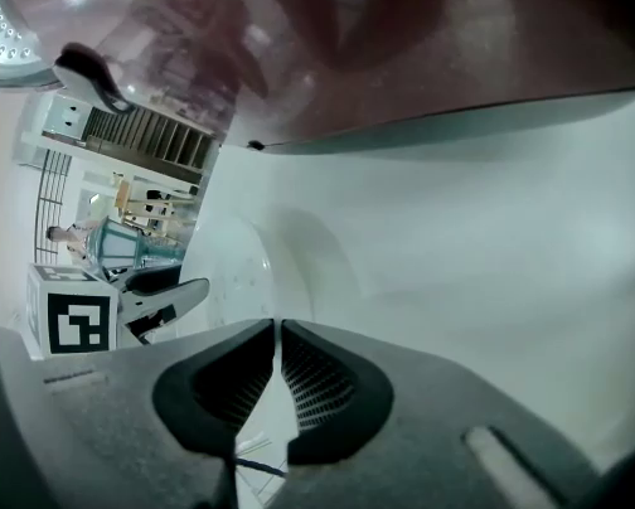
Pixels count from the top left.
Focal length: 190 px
Say the depth of pixel <182, 177>. Use centimetres. A rough figure will do. Format: JSON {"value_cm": 157}
What distance separates pixel <182, 177> from pixel <136, 193>? Use centimetres. A rough figure will do. Format: JSON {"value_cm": 52}
Estimate the distance between the camera and pixel <171, 129>. Use centimetres. A rough figure will do. Format: JSON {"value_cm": 166}
How far does pixel <132, 156> lie from the point of view of this shot? Use centimetres. A rough figure will do. Format: JSON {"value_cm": 115}
Give me the depth of pixel <440, 334>. Use centimetres. A rough figure will do. Format: JSON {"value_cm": 10}
Please tell me the depth of pixel <136, 193> as seen from the camera. Use centimetres. A rough figure will do. Format: JSON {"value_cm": 132}
